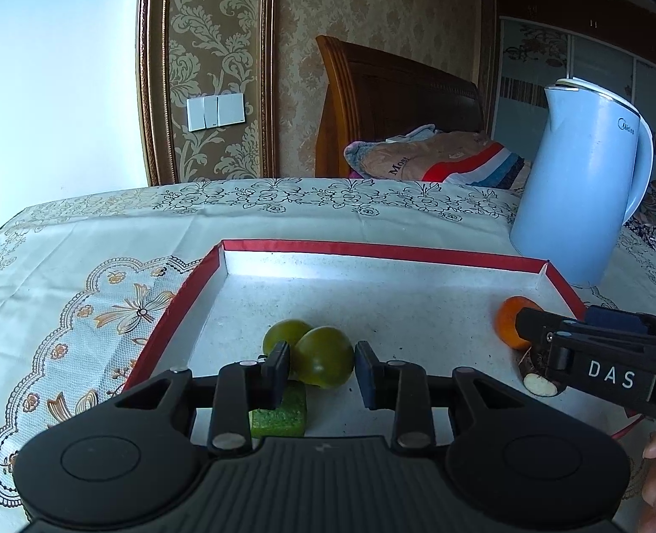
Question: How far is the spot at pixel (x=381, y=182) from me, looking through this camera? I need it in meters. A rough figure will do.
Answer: It's roughly 0.52 meters from the lens.

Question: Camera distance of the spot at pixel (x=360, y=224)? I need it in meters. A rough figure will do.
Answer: It's about 0.38 meters away.

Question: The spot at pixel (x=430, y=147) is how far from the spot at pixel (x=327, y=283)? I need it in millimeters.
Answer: roughly 1084 millimeters

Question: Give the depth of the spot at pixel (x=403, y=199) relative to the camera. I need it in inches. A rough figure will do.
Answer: Looks like 18 inches.

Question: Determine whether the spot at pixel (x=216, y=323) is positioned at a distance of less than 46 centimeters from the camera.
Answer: Yes

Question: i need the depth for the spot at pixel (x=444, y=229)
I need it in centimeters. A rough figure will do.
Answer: 38 centimeters, roughly.

